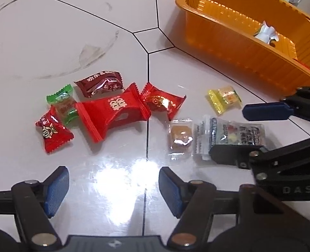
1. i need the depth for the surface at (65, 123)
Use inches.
It's about 8.8 inches away.
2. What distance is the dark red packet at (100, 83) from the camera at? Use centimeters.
24.6 centimeters from the camera.
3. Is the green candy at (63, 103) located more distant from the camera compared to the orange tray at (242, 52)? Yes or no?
no
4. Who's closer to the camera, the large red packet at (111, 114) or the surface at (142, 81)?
Pretty sure it's the large red packet at (111, 114).
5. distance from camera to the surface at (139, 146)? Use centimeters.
Depth: 23.9 centimeters.
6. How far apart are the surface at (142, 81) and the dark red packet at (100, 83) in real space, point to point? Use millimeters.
Straight line: 56 millimeters.
